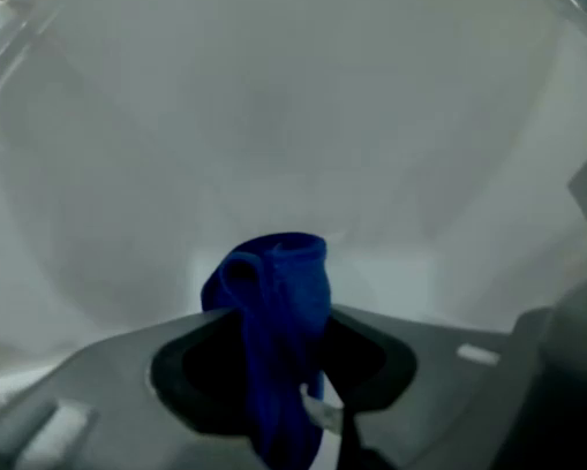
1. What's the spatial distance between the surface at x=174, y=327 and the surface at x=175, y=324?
From the surface at x=174, y=327 to the surface at x=175, y=324 it is 0.4 centimeters.
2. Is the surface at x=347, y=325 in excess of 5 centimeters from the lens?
Yep
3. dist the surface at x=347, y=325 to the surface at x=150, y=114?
Straight-line distance, the surface at x=347, y=325 to the surface at x=150, y=114: 38.3 centimeters.
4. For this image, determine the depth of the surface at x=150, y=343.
As far as I can tell, the surface at x=150, y=343 is 5.0 centimeters from the camera.
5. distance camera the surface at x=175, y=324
Relative to the camera, the surface at x=175, y=324 sits at a depth of 6.9 centimeters.
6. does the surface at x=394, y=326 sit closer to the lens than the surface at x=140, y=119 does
Yep
